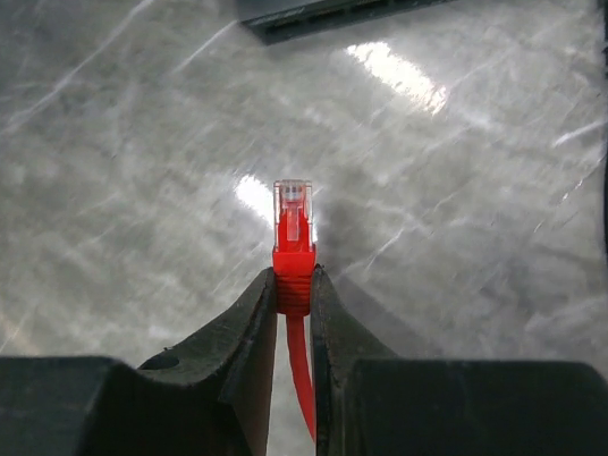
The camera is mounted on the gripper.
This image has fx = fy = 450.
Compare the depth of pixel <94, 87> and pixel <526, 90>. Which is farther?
Pixel <94, 87> sits farther back.
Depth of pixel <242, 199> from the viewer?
Looks like 0.177 m.
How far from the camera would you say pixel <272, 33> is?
It's about 0.161 m away.
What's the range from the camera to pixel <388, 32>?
It's roughly 0.155 m from the lens.
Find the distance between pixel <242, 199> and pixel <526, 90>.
About 0.108 m apart.
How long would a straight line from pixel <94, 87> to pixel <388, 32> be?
It comes to 0.123 m.
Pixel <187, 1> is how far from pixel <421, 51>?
Around 0.093 m.
